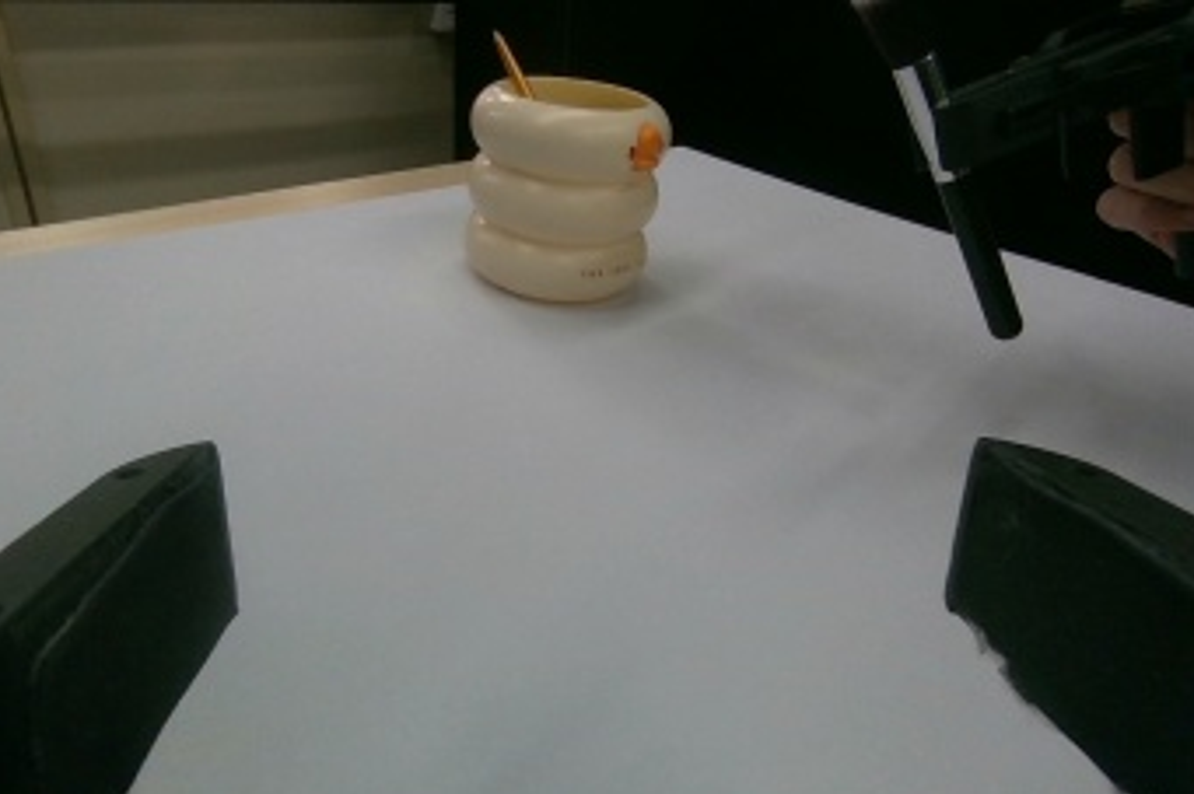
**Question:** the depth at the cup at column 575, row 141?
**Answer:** 35.0 centimetres

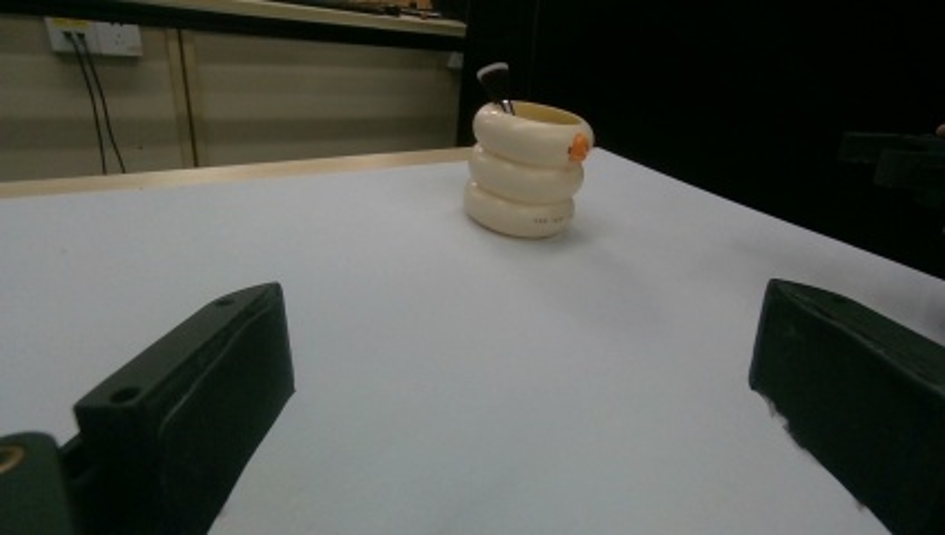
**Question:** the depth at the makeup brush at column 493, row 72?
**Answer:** 39.9 centimetres

